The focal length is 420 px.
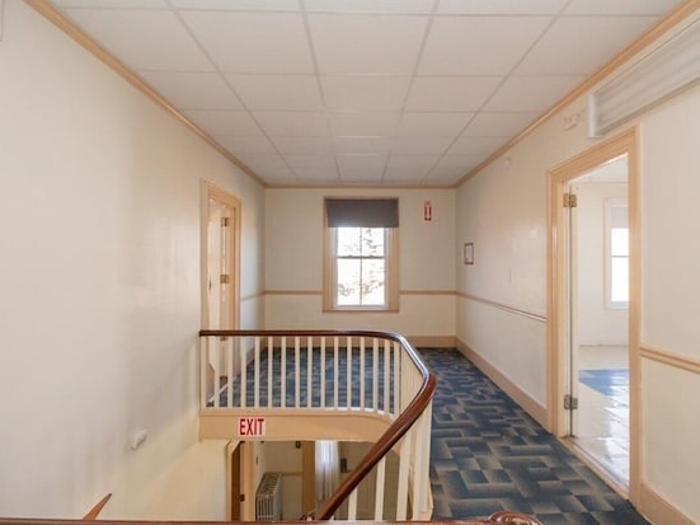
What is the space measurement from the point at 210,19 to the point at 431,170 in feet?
12.5

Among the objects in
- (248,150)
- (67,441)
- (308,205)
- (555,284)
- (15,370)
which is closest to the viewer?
(15,370)

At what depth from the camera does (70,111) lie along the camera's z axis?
220 centimetres

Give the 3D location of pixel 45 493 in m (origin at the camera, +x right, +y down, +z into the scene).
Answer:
(-1.47, 1.12, 2.07)

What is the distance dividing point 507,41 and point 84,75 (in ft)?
7.54

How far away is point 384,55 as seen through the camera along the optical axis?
241 centimetres

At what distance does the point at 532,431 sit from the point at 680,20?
295 cm

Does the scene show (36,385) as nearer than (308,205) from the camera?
Yes

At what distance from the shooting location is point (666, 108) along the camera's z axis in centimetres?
208

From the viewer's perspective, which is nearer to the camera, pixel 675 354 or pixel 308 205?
pixel 675 354

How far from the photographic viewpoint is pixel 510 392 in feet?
14.0

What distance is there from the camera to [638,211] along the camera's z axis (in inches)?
90.6

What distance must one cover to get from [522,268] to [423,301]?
2.74 meters

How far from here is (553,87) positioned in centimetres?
281

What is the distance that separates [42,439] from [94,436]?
42 cm

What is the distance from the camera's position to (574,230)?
3280mm

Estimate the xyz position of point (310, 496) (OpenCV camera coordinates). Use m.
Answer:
(-0.58, 3.50, 6.22)

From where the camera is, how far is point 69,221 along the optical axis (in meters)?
2.19

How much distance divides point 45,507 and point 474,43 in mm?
3221

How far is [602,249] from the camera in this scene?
6544 mm

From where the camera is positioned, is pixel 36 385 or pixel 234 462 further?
pixel 234 462

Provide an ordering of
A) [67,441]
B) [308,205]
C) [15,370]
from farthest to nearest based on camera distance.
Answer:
[308,205] → [67,441] → [15,370]

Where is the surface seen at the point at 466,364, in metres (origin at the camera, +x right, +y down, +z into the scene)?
(1.59, 1.37, 5.54)
